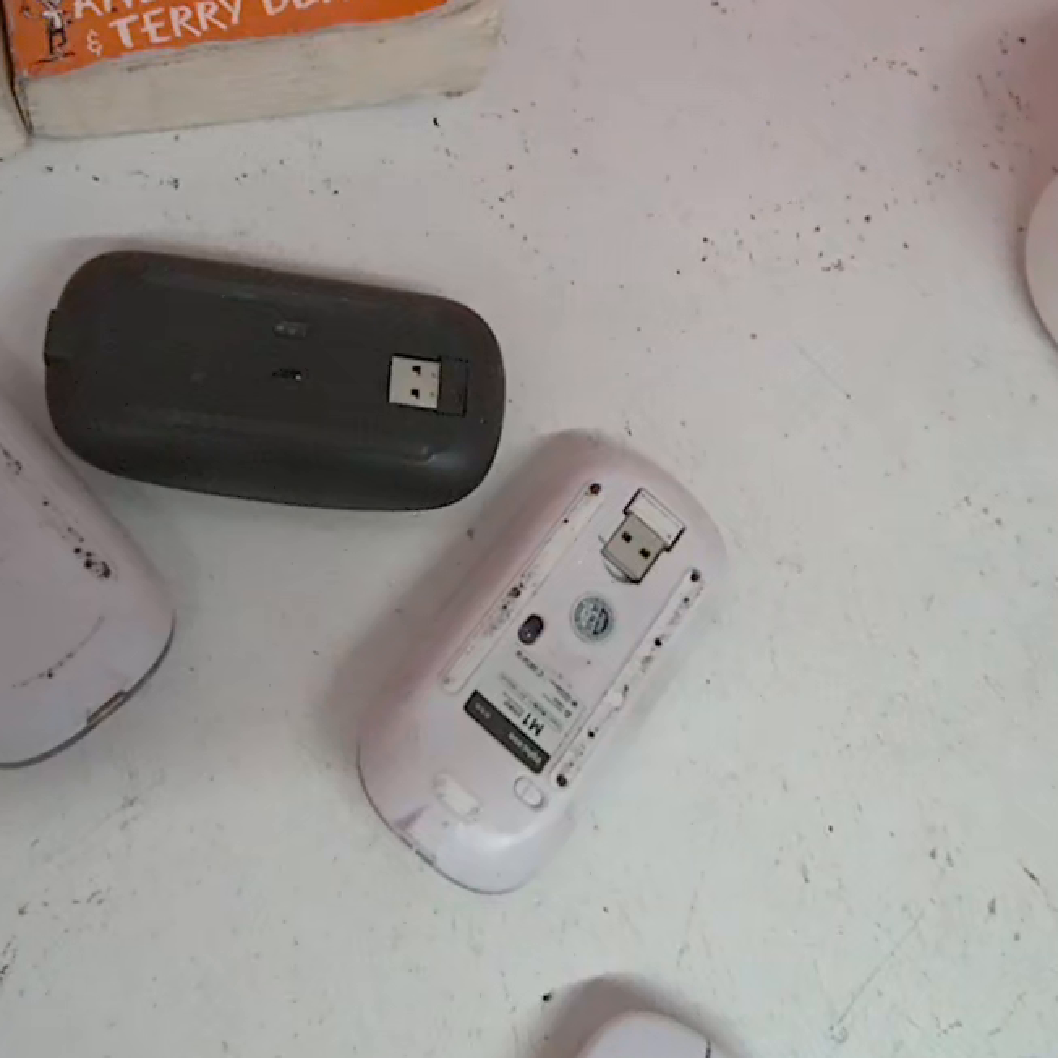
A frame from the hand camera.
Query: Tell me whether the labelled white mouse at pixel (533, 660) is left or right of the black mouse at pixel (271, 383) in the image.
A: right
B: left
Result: A
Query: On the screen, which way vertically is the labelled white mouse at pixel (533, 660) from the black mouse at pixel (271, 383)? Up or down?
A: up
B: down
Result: B
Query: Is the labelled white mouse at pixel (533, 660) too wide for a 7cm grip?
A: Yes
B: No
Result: B
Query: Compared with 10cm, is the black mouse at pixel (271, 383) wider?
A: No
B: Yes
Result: A
